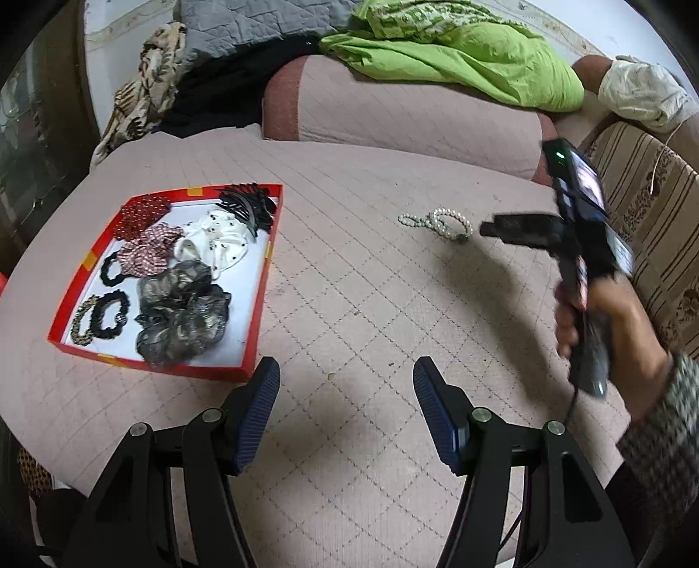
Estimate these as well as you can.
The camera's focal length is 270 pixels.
Input: Measured from the camera, is the spot at (228, 337) farther than the pink bolster seen at (393, 114)? True or false?
Output: false
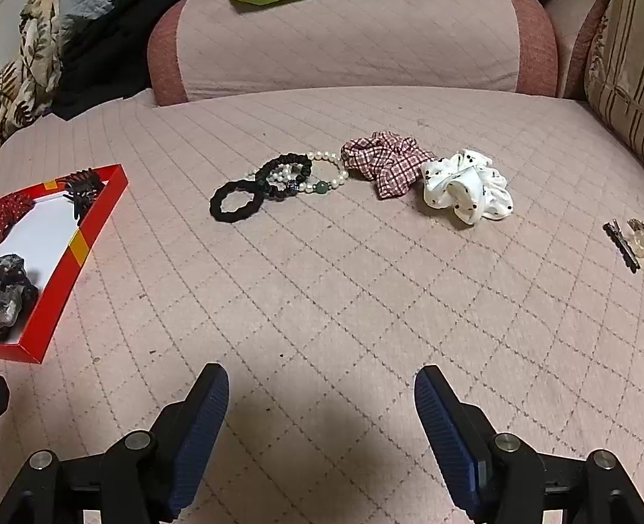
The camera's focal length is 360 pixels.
Input: Measured from the camera, is the pink bolster seen at (350, 45) farther than the plaid scrunchie seen at (385, 161)? True or false?
Output: true
